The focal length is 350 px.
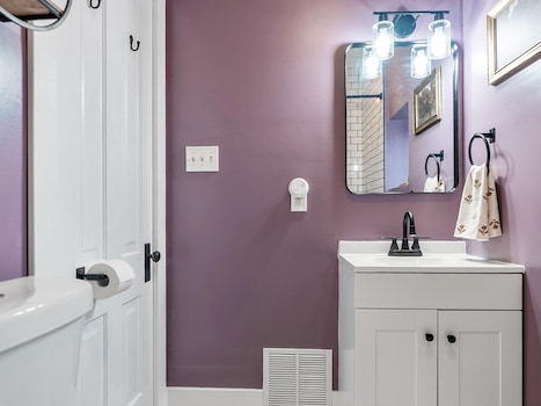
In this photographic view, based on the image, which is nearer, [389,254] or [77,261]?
[77,261]

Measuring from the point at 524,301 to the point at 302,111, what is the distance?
3.97ft

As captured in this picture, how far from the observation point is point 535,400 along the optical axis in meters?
1.17

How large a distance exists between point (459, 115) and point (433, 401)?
4.22 feet

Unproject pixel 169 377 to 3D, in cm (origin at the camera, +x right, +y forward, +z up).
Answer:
(-50, 178, -87)

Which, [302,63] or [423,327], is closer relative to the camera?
[423,327]

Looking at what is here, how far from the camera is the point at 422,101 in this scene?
1.72 metres

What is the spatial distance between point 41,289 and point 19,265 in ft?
0.95

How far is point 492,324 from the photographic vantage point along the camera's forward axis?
1250mm

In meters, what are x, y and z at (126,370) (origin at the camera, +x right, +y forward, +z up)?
(-0.58, 1.43, -0.67)

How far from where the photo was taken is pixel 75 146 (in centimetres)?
108

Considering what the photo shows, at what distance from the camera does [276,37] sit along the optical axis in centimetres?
175

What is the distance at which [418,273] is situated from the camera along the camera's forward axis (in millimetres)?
1272

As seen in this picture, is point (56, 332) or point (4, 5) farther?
point (4, 5)

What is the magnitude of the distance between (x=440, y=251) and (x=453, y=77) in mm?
861

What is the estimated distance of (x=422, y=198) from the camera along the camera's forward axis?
5.67ft

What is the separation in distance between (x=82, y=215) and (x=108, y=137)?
1.07 feet

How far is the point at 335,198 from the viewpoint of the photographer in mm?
1738

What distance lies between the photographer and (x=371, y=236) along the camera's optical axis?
5.67 feet

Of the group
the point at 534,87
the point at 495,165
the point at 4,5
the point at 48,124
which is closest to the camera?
the point at 4,5

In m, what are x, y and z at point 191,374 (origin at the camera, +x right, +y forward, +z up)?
(-0.39, 1.77, -0.85)

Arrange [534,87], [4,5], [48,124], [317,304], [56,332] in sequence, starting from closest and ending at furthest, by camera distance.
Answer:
[56,332] < [4,5] < [48,124] < [534,87] < [317,304]

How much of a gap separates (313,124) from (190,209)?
746mm
